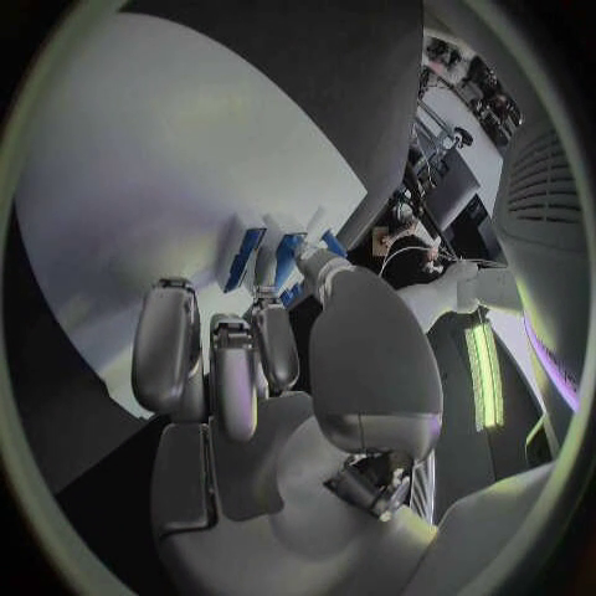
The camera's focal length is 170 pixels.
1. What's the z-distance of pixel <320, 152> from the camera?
11.4 centimeters
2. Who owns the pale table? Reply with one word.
Unknown
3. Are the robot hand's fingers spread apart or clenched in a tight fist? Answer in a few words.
Spread apart, not clenched
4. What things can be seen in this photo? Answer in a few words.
Grey robot hand, blue objects, pale tabletop, cables, background equipment
